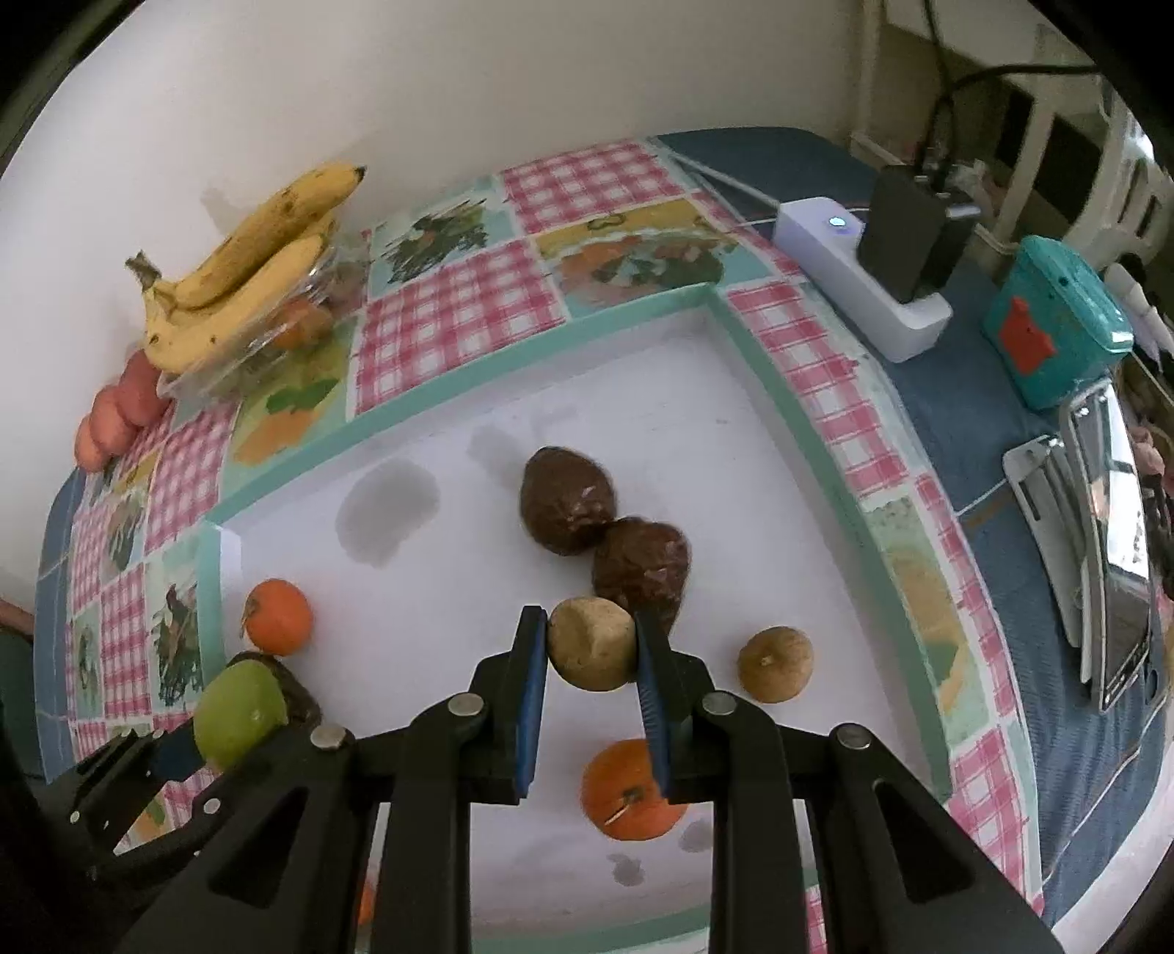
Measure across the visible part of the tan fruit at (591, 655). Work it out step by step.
Real size ≈ 2.4 cm
Endpoints: (591, 596), (591, 691)
Apparent size = 691 - 596 = 95 px
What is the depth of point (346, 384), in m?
0.232
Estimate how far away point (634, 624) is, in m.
0.109
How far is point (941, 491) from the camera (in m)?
0.159
